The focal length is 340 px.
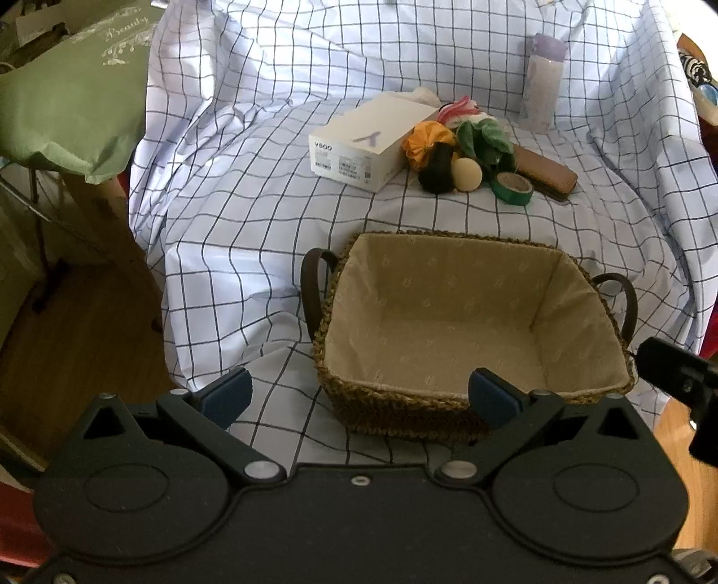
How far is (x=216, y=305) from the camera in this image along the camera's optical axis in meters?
0.351

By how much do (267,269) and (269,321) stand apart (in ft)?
0.178

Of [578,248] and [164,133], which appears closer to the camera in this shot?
[578,248]

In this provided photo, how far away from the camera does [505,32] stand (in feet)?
1.393

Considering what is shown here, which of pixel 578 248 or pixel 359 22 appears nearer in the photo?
pixel 578 248

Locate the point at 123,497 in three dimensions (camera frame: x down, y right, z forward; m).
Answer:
(0.038, -0.045, 0.042)

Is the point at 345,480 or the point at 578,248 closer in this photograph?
the point at 345,480

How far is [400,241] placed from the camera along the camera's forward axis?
0.315 metres

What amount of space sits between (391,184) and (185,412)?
13.49 inches

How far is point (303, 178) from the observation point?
379mm

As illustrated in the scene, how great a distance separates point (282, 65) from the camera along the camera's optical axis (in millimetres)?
497

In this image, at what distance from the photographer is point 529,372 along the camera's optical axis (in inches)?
11.52

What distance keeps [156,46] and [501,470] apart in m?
0.576

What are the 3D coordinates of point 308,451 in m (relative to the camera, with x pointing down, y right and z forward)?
(0.112, -0.038, 0.216)

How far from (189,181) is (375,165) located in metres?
0.255

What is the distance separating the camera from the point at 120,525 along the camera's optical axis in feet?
0.115

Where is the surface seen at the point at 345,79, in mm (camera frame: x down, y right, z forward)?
(-393, -31, 527)

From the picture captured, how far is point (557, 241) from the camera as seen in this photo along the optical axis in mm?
309

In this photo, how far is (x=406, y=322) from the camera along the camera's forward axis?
341mm

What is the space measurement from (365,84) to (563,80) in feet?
1.249

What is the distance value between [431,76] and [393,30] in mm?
113

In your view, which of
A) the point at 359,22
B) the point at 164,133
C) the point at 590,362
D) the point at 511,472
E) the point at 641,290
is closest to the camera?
the point at 511,472

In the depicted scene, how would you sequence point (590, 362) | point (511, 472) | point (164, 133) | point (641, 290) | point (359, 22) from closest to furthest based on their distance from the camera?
point (511, 472) < point (590, 362) < point (641, 290) < point (164, 133) < point (359, 22)
